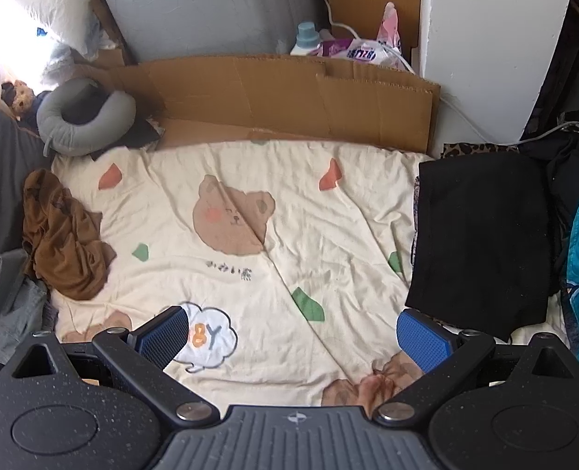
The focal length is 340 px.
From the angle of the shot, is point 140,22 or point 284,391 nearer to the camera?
point 284,391

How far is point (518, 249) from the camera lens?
50.1 centimetres

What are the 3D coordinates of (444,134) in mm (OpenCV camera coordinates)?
(321, -207, 652)

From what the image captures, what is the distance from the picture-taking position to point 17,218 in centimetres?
71.2

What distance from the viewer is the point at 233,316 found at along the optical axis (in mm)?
613

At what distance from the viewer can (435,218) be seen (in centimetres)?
53.4

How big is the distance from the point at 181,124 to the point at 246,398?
73.8 cm

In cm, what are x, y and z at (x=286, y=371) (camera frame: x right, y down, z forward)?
(-0.6, 22.5, 54.7)

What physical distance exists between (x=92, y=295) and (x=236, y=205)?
1.267 feet

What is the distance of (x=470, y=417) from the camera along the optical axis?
0.051 meters

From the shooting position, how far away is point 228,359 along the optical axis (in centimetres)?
57.3

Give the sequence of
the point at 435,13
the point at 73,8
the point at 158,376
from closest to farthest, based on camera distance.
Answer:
the point at 158,376 < the point at 435,13 < the point at 73,8

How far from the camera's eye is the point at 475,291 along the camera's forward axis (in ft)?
1.638

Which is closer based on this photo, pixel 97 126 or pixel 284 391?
pixel 284 391

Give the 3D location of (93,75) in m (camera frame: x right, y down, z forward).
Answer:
(-0.562, -0.453, 0.804)

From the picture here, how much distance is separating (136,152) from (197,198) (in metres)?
0.238

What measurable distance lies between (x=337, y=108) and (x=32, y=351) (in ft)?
2.293

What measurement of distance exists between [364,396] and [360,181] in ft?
1.365

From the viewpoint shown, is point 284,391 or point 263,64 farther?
point 263,64

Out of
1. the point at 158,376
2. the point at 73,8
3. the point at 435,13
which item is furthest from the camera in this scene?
the point at 73,8

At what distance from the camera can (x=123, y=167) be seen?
0.798 m

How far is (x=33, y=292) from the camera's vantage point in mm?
656

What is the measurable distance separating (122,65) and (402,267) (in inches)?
33.10
